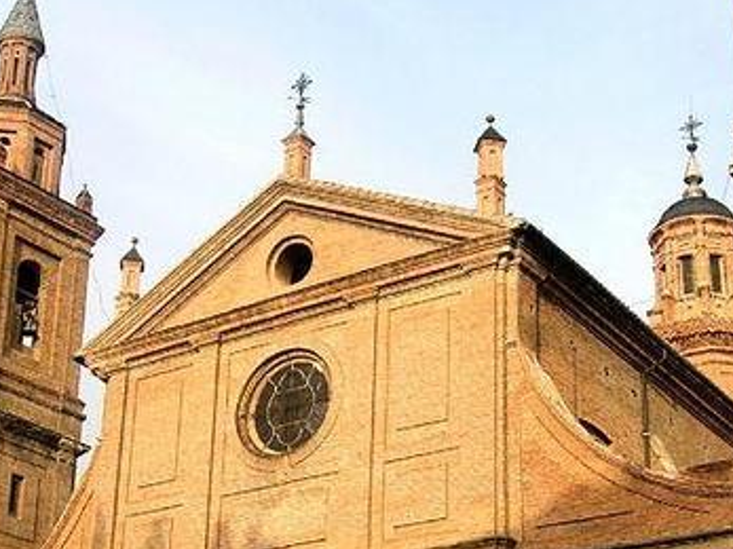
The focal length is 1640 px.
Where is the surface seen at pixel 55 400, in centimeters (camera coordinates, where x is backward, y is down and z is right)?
(-3215, 246, -606)

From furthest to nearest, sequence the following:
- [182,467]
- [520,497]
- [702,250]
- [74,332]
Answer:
[702,250]
[74,332]
[182,467]
[520,497]

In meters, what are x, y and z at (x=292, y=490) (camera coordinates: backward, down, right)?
(-24.74, 3.27, -1.12)

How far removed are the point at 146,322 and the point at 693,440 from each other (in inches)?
397

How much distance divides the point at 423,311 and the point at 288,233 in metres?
3.65

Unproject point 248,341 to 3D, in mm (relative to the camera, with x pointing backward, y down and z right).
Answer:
(-26660, 1082, -1921)

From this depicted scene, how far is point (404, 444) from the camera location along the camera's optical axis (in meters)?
23.7

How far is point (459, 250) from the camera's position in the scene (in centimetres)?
2421

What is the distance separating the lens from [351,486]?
23999mm

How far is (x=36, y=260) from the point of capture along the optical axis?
32783mm

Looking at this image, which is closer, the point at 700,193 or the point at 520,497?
the point at 520,497

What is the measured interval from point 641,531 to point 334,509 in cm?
517

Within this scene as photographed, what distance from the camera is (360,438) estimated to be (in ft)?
79.5

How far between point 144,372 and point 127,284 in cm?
258

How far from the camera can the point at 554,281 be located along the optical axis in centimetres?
2461

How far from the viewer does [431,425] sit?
23.5 m

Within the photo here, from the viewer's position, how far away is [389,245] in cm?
2544

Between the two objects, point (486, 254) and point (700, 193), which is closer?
point (486, 254)

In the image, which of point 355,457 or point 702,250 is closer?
point 355,457

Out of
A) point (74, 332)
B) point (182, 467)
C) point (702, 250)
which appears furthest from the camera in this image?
point (702, 250)

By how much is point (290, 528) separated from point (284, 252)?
4969mm

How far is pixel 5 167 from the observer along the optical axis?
32.3 metres

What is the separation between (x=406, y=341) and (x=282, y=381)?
2596mm
